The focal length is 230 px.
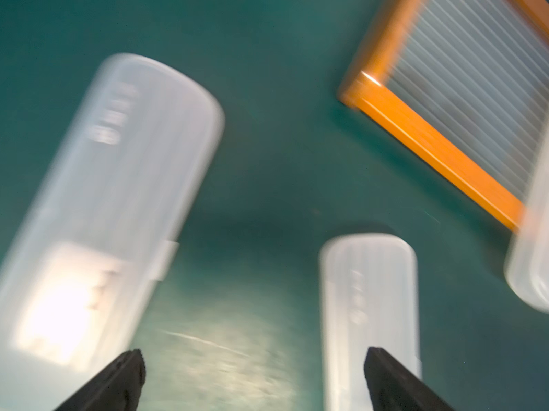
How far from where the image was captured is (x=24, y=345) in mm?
116

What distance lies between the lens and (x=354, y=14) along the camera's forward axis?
20.2 cm

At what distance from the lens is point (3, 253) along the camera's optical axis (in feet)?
0.414

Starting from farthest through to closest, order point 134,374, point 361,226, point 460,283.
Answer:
point 460,283 > point 361,226 > point 134,374

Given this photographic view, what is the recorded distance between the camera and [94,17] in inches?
5.82

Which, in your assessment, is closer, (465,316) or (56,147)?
(56,147)

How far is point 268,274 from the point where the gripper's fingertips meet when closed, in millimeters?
78

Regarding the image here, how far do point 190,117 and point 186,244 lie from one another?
8.1cm

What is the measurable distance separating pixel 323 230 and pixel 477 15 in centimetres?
22.7

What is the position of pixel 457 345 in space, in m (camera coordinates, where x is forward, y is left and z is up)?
(0.218, -0.166, -0.120)

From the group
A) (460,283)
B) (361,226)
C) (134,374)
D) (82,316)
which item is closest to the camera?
(134,374)

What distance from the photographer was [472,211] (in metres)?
0.229

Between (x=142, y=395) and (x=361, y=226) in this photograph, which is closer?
(x=142, y=395)

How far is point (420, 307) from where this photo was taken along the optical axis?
0.208 meters

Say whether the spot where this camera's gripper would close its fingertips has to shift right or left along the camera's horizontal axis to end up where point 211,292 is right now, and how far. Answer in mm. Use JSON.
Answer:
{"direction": "left", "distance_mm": 37}

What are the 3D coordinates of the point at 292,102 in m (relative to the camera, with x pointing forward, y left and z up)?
(0.184, -0.013, 0.074)

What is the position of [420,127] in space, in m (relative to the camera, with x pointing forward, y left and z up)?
(0.193, -0.113, 0.057)

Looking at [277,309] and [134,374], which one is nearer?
[134,374]

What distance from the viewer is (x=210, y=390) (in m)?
0.153

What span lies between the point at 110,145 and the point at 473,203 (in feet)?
0.994

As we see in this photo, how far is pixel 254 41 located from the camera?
17.8cm

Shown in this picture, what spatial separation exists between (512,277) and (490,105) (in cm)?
14.0

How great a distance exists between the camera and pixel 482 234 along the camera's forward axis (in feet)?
0.761

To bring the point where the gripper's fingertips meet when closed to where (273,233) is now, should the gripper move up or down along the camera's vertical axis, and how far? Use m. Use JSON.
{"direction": "up", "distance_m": 0.035}

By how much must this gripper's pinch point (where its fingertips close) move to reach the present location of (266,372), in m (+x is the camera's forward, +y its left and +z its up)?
(0.073, -0.001, -0.061)

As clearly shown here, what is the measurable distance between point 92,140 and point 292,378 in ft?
0.681

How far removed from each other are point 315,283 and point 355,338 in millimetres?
52
